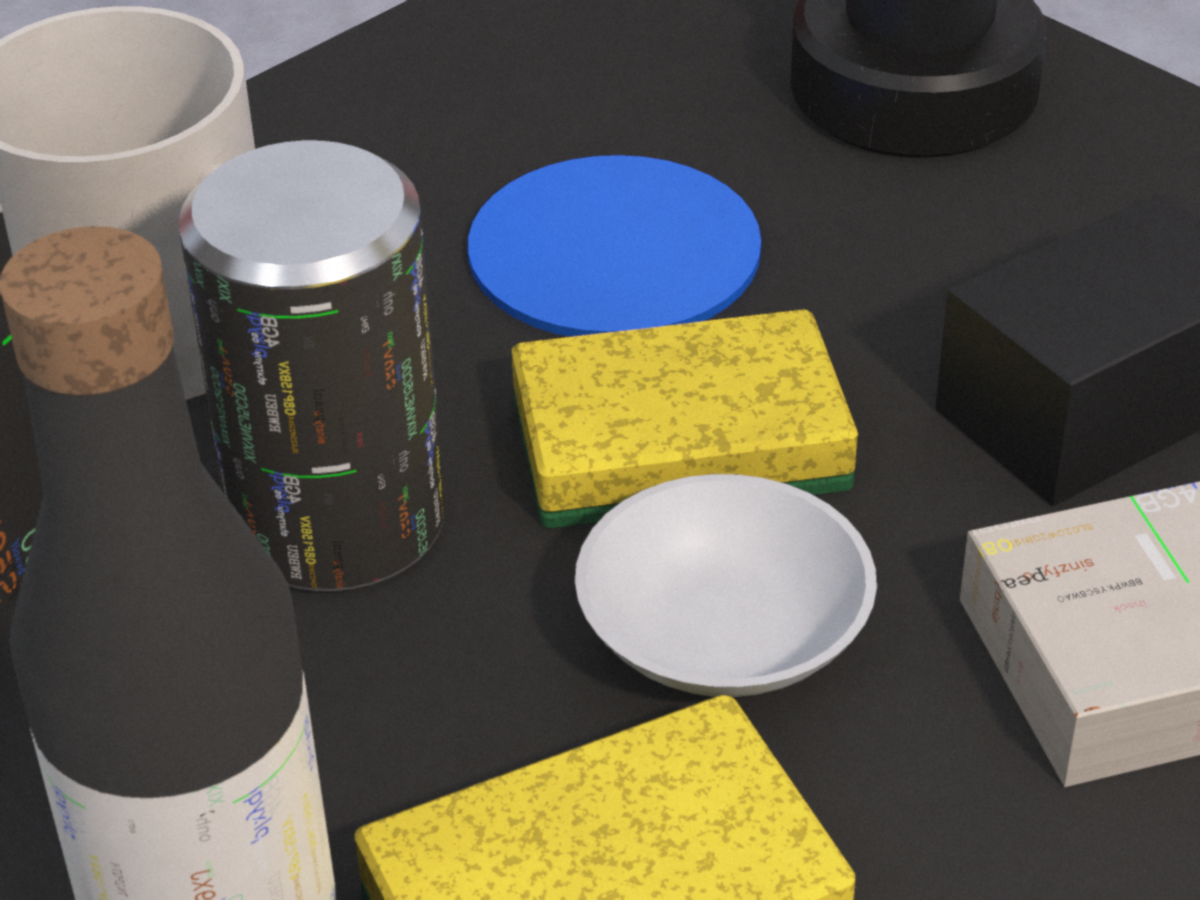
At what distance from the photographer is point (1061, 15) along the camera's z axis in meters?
2.43

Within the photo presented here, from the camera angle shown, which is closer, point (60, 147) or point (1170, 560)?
point (1170, 560)

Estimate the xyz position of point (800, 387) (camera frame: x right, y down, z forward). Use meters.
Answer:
(0.062, -0.019, 0.733)

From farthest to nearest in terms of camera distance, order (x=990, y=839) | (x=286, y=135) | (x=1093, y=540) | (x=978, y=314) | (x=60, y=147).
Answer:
(x=286, y=135) → (x=60, y=147) → (x=978, y=314) → (x=1093, y=540) → (x=990, y=839)

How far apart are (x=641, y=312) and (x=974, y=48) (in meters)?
0.17

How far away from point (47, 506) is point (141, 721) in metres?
0.05

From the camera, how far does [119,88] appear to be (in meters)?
0.79

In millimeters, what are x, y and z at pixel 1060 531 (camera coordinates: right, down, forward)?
(132, 23, 675)

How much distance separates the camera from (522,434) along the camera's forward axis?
75.0 cm

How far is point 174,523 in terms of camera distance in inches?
18.49

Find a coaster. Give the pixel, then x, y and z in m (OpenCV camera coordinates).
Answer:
(613, 246), at (0.005, -0.071, 0.823)

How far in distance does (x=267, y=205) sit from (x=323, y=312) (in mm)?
37

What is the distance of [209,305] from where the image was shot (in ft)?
2.10

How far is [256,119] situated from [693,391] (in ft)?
0.82

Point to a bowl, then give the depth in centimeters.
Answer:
(725, 583), 69.8 centimeters

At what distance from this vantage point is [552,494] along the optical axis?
712mm

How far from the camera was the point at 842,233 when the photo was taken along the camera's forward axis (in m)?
0.83

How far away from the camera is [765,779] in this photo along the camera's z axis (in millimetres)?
614

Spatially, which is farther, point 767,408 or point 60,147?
point 60,147
